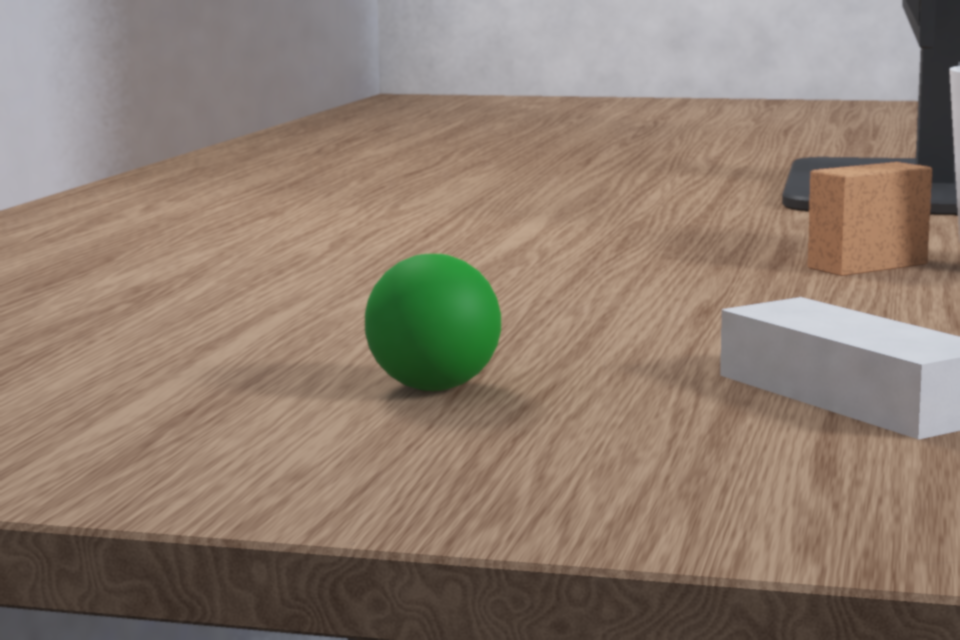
Question: Along the viewing direction, how far away is the block located at (x=846, y=363)?
Answer: 681 mm

Question: Please verify whether the lens is less than 1700 mm from the ball located at (x=432, y=322).
Answer: Yes

Question: Check whether the distance from the camera to pixel (x=507, y=324) is below 500 mm.
Answer: No

